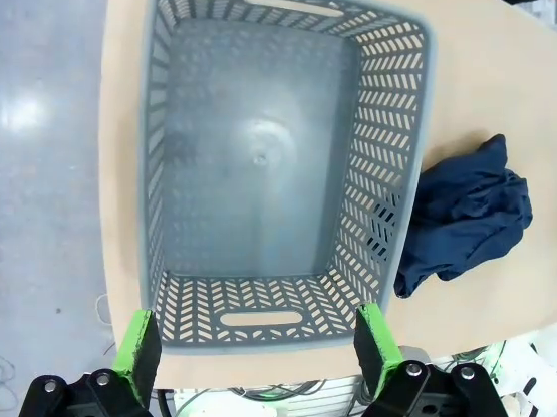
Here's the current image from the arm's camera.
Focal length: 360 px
**How far into the scene is the spot at pixel 298,29, counting from the camera? Roughly is fine. Answer in a sentence.**
The spot at pixel 298,29 appears at a camera distance of 342 mm.

**Camera-to-spot at pixel 271,320 range? Roughly is fine. Answer in a sentence.**
Relative to the camera, the spot at pixel 271,320 sits at a depth of 457 mm.

**i need the depth for the spot at pixel 106,334
Roughly is fine. Answer in a sentence.**
In camera coordinates, the spot at pixel 106,334 has a depth of 1365 mm.

**Guess how far the spot at pixel 94,227 is from the lens. Roughly is fine. Answer in a sentence.**
The z-distance from the camera to the spot at pixel 94,227 is 1218 mm.

**Now find how far the spot at pixel 106,334 is from the spot at pixel 94,227. Roughly is fine. Answer in a sentence.**
The estimated distance from the spot at pixel 106,334 to the spot at pixel 94,227 is 493 mm.

**How far do you reckon the spot at pixel 271,320 is from the spot at pixel 54,229? Roughly is fine. Answer in a sentence.**
From the spot at pixel 271,320 to the spot at pixel 54,229 it is 1099 mm.

**Distance of the spot at pixel 336,231 from the lens? Roughly is fine. Answer in a sentence.**
From the lens, the spot at pixel 336,231 is about 428 mm away.

**Estimate depth: the spot at pixel 54,229. Roughly is fine. Answer in a sentence.**
The depth of the spot at pixel 54,229 is 1179 mm.

